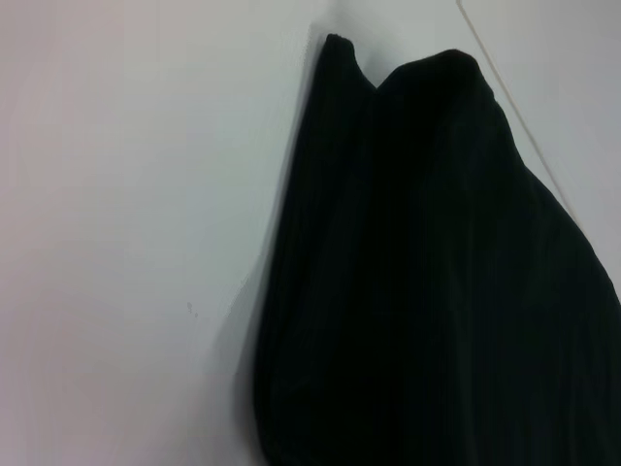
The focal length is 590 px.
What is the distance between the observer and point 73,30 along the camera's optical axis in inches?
6.13

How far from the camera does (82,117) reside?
6.06 inches

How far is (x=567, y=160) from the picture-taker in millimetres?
470

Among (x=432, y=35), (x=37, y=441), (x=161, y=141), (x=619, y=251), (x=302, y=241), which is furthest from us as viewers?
(x=619, y=251)

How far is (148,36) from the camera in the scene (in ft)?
0.57

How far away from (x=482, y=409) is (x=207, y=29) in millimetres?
199

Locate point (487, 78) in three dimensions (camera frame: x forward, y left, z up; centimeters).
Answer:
(36.8, -11.3, 9.8)

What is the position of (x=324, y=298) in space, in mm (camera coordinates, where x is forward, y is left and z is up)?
(210, -7, -22)

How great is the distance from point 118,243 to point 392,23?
0.627ft

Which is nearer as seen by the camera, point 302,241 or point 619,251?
point 302,241

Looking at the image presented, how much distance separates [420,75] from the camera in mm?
255

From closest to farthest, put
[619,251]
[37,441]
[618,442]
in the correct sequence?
[37,441] < [618,442] < [619,251]

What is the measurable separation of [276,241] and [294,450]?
68 mm

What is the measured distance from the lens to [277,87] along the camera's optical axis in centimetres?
21.5

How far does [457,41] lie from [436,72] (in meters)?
0.10

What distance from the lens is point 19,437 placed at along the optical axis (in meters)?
0.13

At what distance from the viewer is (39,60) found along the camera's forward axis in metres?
0.15

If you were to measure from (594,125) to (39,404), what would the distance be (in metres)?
0.55

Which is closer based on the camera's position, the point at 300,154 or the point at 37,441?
the point at 37,441

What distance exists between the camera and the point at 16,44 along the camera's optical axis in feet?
0.47

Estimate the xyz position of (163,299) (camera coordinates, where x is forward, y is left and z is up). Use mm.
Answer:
(164, 39, -17)

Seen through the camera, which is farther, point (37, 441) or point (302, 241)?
point (302, 241)

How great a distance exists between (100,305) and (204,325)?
3.4 centimetres
